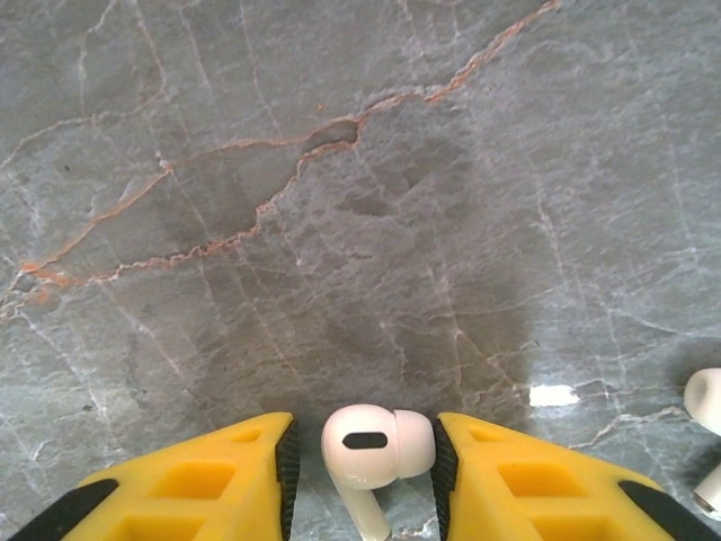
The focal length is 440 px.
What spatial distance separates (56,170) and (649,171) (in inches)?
4.38

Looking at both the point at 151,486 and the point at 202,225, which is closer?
the point at 151,486

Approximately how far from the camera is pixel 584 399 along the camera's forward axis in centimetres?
8.9

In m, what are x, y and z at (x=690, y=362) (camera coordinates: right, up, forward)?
(0.064, -0.019, 0.086)

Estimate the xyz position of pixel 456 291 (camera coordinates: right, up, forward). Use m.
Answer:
(0.018, -0.005, 0.085)

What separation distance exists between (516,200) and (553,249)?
1.2 cm

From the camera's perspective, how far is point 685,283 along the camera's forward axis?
0.083m

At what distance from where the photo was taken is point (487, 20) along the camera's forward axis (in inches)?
2.95

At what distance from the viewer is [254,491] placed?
0.061 metres

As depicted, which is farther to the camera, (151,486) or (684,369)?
(684,369)

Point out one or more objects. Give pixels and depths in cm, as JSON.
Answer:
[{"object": "white earbud", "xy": [377, 443], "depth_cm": 8.4}]

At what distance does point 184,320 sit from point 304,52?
57 mm

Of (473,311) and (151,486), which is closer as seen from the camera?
(151,486)

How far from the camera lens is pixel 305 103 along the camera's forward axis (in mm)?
79

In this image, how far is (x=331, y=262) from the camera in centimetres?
8.5

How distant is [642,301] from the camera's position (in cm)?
8.4

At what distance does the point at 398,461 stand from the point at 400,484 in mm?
13

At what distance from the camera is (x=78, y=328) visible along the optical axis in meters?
0.091
